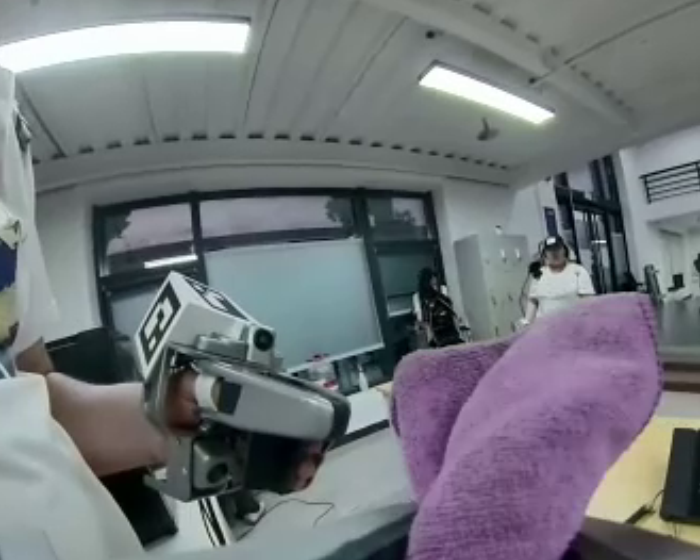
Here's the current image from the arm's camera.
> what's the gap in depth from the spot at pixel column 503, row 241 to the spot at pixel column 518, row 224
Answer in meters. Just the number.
0.69
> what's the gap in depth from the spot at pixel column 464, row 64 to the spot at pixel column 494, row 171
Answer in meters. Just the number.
1.78
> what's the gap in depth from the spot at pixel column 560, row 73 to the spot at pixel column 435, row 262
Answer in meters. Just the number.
1.92
